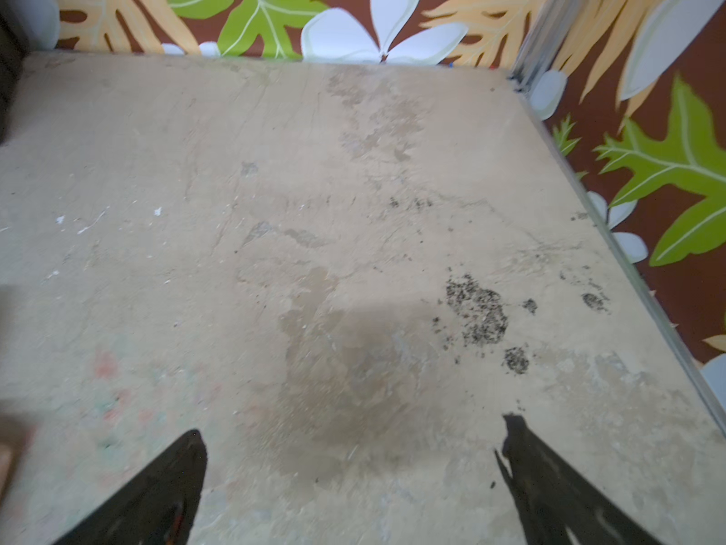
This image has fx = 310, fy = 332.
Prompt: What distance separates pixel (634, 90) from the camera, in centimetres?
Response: 35.2 cm.

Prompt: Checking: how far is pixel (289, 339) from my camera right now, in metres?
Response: 0.218 m.

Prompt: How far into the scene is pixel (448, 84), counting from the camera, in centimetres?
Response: 41.1 cm.

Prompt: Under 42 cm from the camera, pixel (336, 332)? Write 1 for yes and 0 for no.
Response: 1

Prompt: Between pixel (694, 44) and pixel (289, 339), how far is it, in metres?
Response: 0.447 m.

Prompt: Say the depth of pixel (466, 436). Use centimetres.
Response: 20.4 cm.

